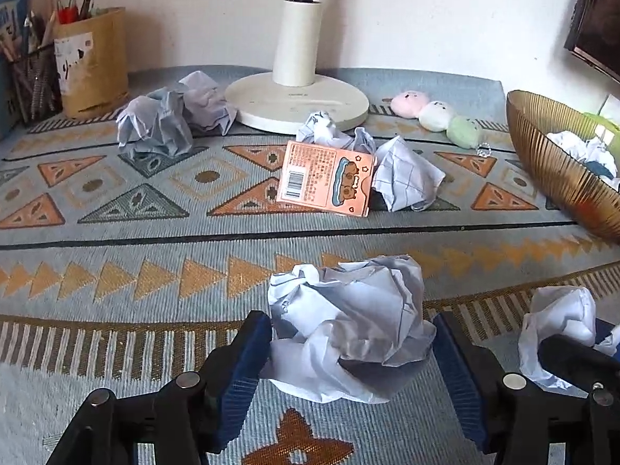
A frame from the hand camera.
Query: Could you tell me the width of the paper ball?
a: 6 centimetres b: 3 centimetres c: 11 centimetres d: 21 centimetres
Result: a
